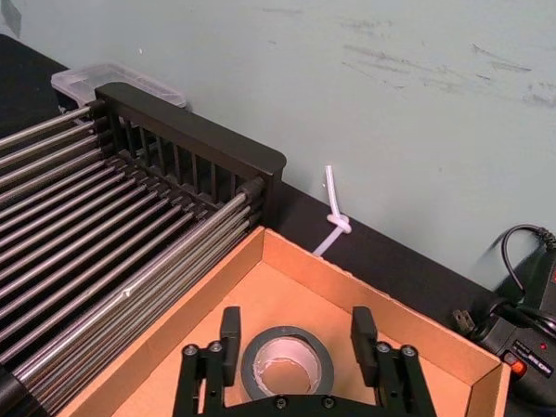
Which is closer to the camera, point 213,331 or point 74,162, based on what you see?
point 213,331

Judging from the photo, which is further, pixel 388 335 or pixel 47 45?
pixel 47 45

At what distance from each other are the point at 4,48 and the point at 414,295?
0.753 meters

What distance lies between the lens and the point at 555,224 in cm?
26.9

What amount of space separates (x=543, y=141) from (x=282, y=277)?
219 mm

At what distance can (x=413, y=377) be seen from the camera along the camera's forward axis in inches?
5.72

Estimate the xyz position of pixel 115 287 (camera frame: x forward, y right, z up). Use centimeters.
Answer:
(29.6, -13.1, -6.4)

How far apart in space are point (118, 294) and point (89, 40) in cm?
46.8

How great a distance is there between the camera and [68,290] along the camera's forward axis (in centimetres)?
27.6

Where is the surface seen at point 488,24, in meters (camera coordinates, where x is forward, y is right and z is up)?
(0.234, 0.137, 0.120)

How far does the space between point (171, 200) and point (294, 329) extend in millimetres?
184

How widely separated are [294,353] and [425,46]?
0.239 m

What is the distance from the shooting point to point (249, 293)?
11.80 inches

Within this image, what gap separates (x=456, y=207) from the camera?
311mm

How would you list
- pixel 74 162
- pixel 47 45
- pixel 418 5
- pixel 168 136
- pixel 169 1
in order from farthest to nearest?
1. pixel 47 45
2. pixel 169 1
3. pixel 74 162
4. pixel 168 136
5. pixel 418 5

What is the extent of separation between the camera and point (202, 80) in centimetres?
42.4

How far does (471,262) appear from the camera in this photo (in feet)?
1.080

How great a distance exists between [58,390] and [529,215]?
332 mm

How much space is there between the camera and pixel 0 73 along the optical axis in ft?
1.830

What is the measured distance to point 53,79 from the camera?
1.479 feet

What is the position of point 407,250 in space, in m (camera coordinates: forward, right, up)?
(0.352, 0.126, -0.041)

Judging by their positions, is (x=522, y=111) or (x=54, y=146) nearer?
(x=522, y=111)

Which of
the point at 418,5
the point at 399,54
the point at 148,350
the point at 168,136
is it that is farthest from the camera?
the point at 168,136
